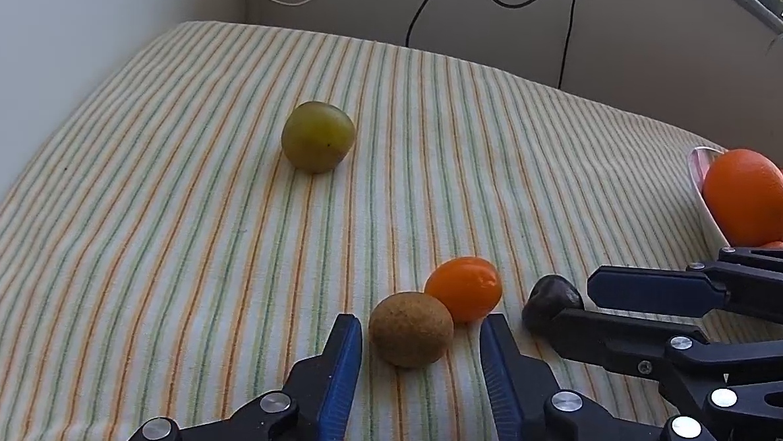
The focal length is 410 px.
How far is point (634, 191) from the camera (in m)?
0.240
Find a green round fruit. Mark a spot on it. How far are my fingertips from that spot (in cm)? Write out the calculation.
Where the fingertips would meet: pixel (421, 325), depth ≈ 13.1 cm
Green round fruit: pixel (317, 132), depth ≈ 16.9 cm
Forward = object depth - fingertip depth = 16.9 - 13.1 = 3.8 cm
Right of the fingertips ≈ -4.5 cm
Down from the fingertips ≈ -7.2 cm
Total distance = √(forward² + right² + down²) = √(3.8² + (-4.5)² + (-7.2)²) = 9.3 cm
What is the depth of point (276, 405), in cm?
7.6
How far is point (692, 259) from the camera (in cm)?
20.9
